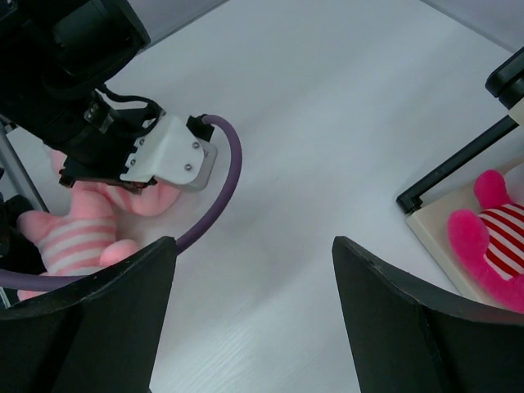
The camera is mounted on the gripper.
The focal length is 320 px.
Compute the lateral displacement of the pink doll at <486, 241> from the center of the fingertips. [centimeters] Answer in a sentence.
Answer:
The lateral offset of the pink doll at <486, 241> from the gripper fingertips is 21.7 cm right.
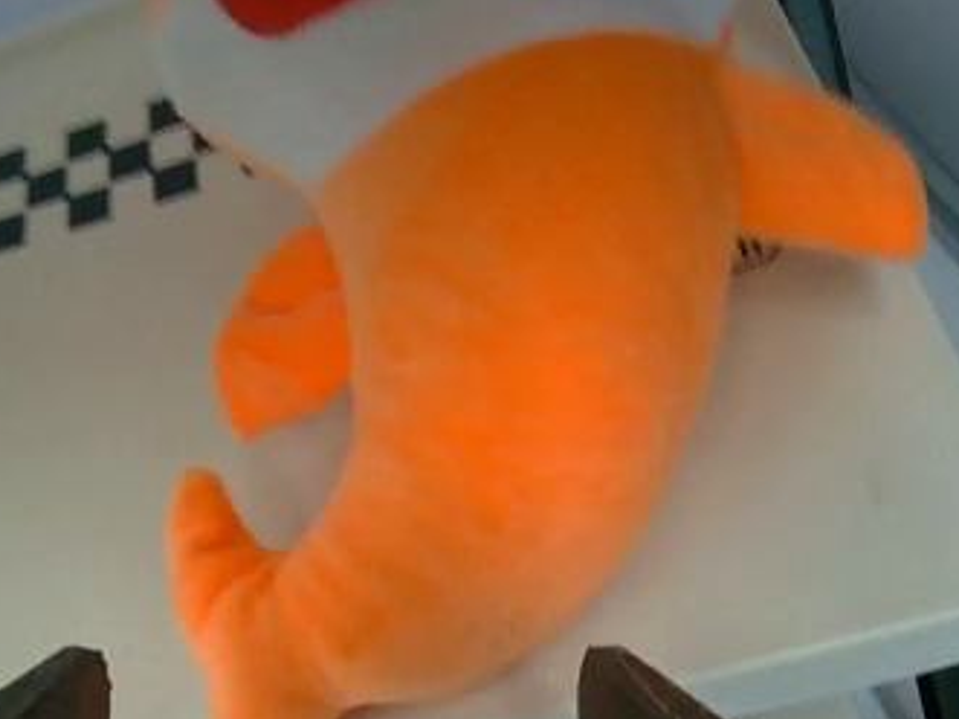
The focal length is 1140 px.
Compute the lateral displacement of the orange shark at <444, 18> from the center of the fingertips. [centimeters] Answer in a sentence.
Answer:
The lateral offset of the orange shark at <444, 18> from the gripper fingertips is 1.6 cm right.
